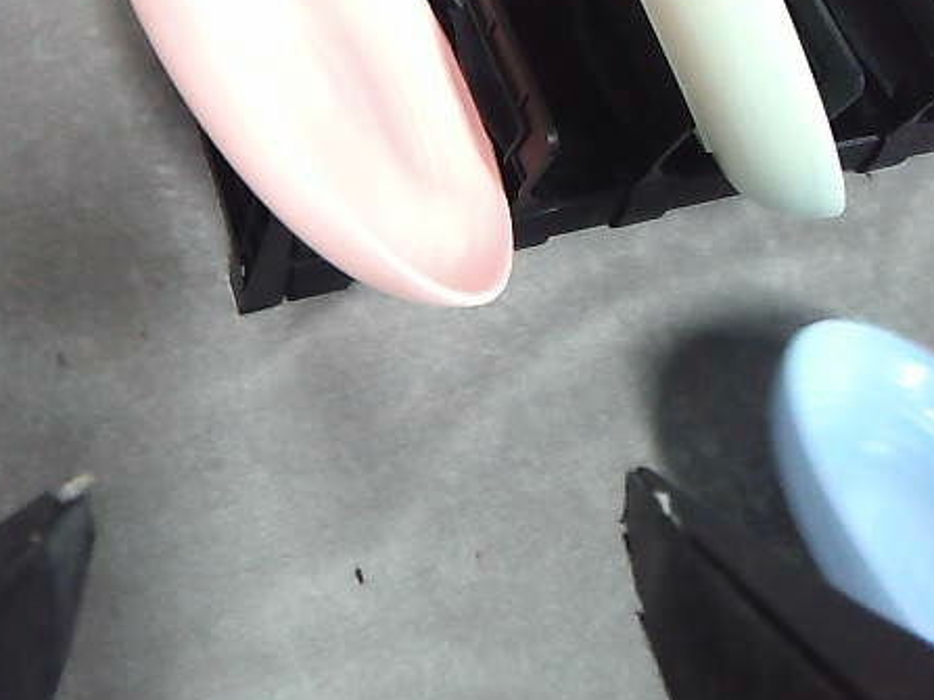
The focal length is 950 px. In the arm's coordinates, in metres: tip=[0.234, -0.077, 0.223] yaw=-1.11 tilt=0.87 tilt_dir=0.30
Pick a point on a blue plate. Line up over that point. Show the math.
Blue plate: at (895, 450)
Where the gripper would land: (242, 669)
Offset right in the picture ≈ 0.238 m
Offset up in the picture ≈ 0.078 m
Picture right, in the arm's axes = (cos(yaw), sin(yaw)) = (cos(-1.11), sin(-1.11)) = (0.445, -0.896)
Picture up, in the arm's axes = (-sin(yaw), cos(yaw)) = (0.896, 0.445)
Move = offset right * picture right + offset up * picture up = 0.238 * (0.445, -0.896) + 0.078 * (0.896, 0.445) = (0.176, -0.179) m
Target = tip + move = (0.234, -0.077) + (0.176, -0.179) = (0.410, -0.256) m
Length of the move = sqrt(0.176^2 + (-0.179)^2) = 0.251 m
Already lined up (within 0.02 m)? 0.251 >= 0.02, so no
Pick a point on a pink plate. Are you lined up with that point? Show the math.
Pink plate: at (291, 28)
Where the gripper would land: (242, 669)
Offset right in the picture ≈ -0.003 m
Offset up in the picture ≈ 0.177 m
Picture right, in the arm's axes = (cos(yaw), sin(yaw)) = (cos(-1.11), sin(-1.11)) = (0.445, -0.896)
Picture up, in the arm's axes = (-sin(yaw), cos(yaw)) = (0.896, 0.445)
Move = offset right * picture right + offset up * picture up = -0.003 * (0.445, -0.896) + 0.177 * (0.896, 0.445) = (0.157, 0.081) m
Target = tip + move = (0.234, -0.077) + (0.157, 0.081) = (0.391, 0.004) m
Length of the move = sqrt(0.157^2 + 0.081^2) = 0.177 m
Lined up (within 0.02 m)? 0.177 >= 0.02, so no
